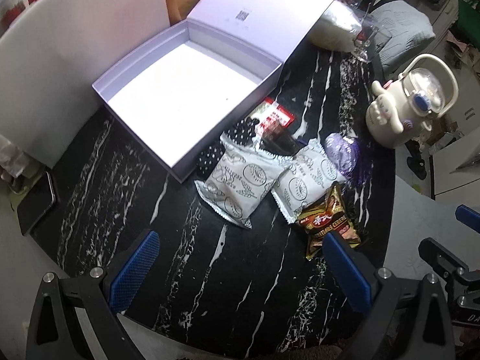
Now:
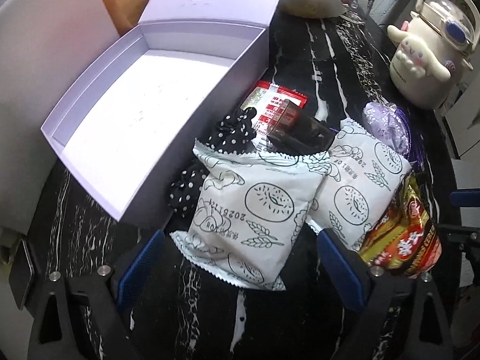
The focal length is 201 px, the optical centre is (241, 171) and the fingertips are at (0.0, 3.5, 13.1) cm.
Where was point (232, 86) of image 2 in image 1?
[250, 100]
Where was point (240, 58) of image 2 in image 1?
[261, 84]
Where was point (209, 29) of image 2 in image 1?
[242, 48]
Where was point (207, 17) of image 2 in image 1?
[244, 39]
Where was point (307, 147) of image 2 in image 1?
[282, 150]
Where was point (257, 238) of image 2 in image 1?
[244, 190]
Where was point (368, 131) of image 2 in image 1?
[324, 151]
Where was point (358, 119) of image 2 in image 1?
[323, 141]
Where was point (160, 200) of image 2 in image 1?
[191, 161]
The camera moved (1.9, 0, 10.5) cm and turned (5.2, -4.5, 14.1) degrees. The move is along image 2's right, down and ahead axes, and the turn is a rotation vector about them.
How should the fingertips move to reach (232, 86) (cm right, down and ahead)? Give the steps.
Same point in image 1: (250, 100)
Lens distortion: small
Without the rotation = (250, 100) rotated by (-5.2, 4.5, -14.1) degrees = (250, 118)
Parallax in y = 118 - 86 = 32 px
Pixels from centre = 118 - 171 = -53 px
Depth = (focal length · move down - pixels from centre · move ahead) / parallax = (201 · 0 - (-53) · 10.5) / 32 = (0 - (-556.5)) / 32 = 556.5 / 32 = 17.4 cm
Right of the camera ≈ -0.8 cm
Down from the camera ≈ -7.8 cm
From the fingertips = (right, down, depth) - fingertips = (-0.8, -7.8, 17.4) - (0.0, 3.5, 13.1) = (-0.8, -11.3, 4.3) cm
Between the fingers? no
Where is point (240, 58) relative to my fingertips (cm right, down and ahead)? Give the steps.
Same point in image 1: (261, 84)
Lens distortion: too large to triangulate
Depth ≈ 15.2 cm
Right of the camera ≈ -0.1 cm
Down from the camera ≈ -9.6 cm
From the fingertips = (right, down, depth) - fingertips = (-0.1, -9.6, 15.2) - (0.0, 3.5, 13.1) = (-0.1, -13.1, 2.1) cm
Between the fingers? no
